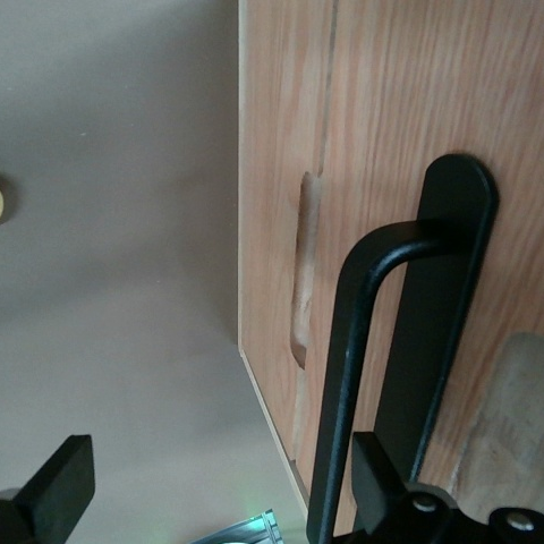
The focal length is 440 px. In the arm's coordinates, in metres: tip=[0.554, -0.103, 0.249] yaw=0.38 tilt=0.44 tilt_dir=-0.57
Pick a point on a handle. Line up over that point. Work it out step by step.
Handle: pixel (346, 375)
Spot straight below the gripper: (158, 202)
Error right in the picture ≈ 0.041 m
Error up in the picture ≈ 0.025 m (measured in the arm's xy plane; from this camera angle, the point appears below the landing spot)
Picture right, in the arm's axes = (cos(yaw), sin(yaw)) = (cos(0.38), sin(0.38)) = (0.929, 0.371)
Picture up, in the arm's axes = (-sin(yaw), cos(yaw)) = (-0.371, 0.929)
Move = error right × picture right + error up × picture up = 0.041 × (0.929, 0.371) + 0.025 × (-0.371, 0.929) = (0.029, 0.038) m
Target = tip + move = (0.554, -0.103) + (0.029, 0.038) = (0.583, -0.065) m
Distance to move = √(0.029² + 0.038²) = 0.048 m
Lined up before the move (within 0.02 m)? 0.048 ≥ 0.02, so no
